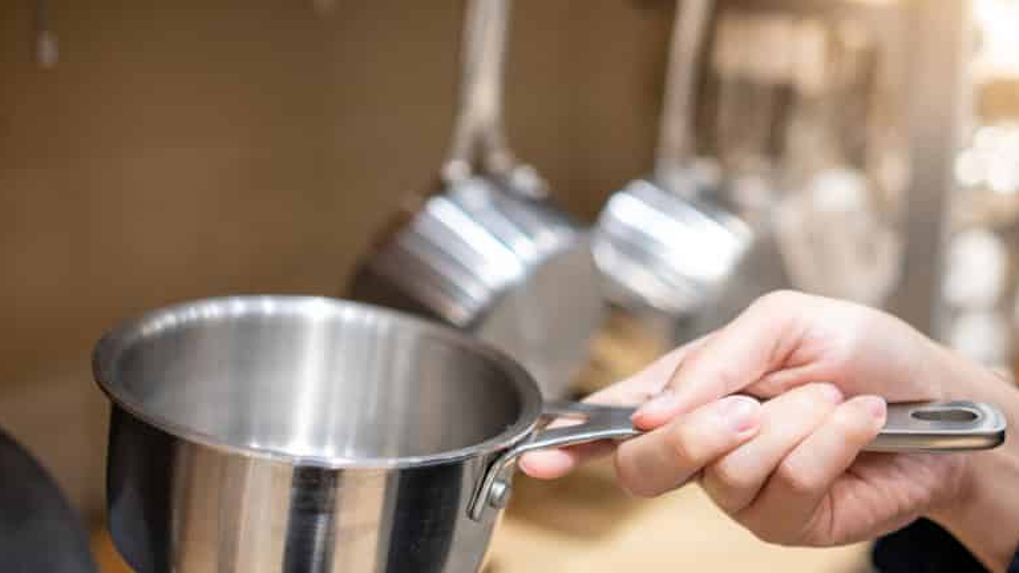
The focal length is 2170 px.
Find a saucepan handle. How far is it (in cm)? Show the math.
Position in the image: (892, 439)
Opposite edges: (488, 468), (1002, 422)
Size in the image = sqrt((1002 - 488)**2 + (468 - 422)**2) = 516 px
Physical size ~ 15.8 cm
Distance from the camera = focal length * physical size / size in the image = 2170 * 15.8 / 516 = 66.4 cm
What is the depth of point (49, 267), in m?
0.93
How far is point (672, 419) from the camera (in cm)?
65.9
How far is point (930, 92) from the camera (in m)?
1.03
